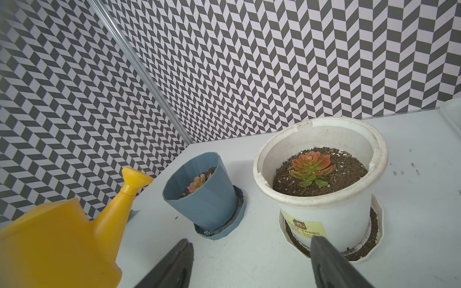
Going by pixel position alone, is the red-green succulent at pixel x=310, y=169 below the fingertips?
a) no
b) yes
a
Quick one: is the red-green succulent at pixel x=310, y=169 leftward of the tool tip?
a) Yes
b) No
b
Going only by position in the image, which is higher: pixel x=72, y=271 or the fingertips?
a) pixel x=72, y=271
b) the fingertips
b
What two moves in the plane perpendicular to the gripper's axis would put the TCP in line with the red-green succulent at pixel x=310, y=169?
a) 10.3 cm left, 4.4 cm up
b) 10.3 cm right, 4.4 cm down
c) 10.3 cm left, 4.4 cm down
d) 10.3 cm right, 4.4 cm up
b
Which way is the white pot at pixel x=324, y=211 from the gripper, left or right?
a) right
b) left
a
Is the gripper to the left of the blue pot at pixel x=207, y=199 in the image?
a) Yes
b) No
b
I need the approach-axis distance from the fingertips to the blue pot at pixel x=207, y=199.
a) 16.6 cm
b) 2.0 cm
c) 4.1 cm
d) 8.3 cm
a
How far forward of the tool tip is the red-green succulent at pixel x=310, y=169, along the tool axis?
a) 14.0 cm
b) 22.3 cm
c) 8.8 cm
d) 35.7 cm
a
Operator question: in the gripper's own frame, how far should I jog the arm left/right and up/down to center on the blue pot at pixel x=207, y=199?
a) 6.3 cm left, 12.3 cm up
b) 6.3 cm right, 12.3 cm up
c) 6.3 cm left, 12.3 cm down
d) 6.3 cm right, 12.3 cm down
c
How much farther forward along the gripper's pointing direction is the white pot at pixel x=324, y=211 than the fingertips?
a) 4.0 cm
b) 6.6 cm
b
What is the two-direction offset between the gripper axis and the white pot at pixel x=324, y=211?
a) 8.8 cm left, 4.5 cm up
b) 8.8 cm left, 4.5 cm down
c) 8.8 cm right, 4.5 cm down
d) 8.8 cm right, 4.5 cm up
c
